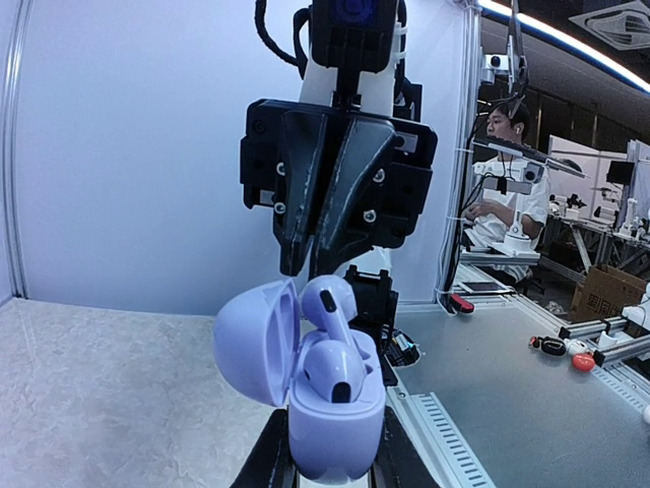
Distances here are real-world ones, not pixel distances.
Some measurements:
<question>Point (616, 277) to point (177, 165), how far? A rough figure will do. Answer in a sentence.</question>
<answer>I get 292 cm.</answer>
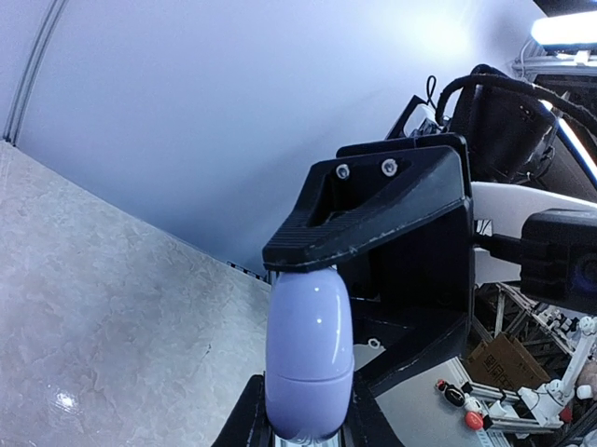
<question>Point (195, 251) to point (61, 74), how far? A rough figure will do. Answer in a sentence.</question>
<answer>I get 52 cm.</answer>
